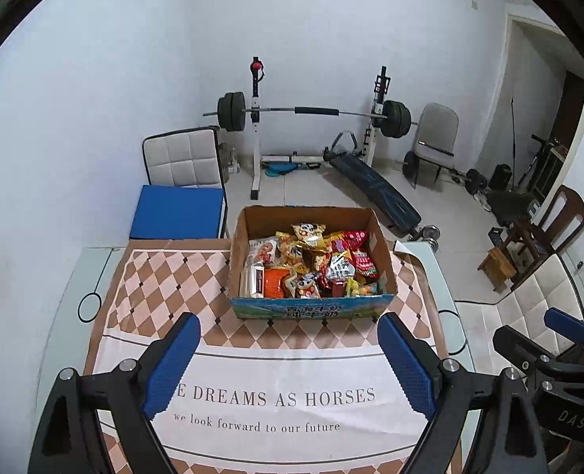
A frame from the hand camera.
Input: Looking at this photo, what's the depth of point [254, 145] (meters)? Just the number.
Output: 2.142
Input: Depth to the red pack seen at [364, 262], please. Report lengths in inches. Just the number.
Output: 21.9
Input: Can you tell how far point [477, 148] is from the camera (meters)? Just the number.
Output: 1.991
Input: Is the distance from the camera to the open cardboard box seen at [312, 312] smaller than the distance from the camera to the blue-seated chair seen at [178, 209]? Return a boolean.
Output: true
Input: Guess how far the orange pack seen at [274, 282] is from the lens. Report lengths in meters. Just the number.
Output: 0.510
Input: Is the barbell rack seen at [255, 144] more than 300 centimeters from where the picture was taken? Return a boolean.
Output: false
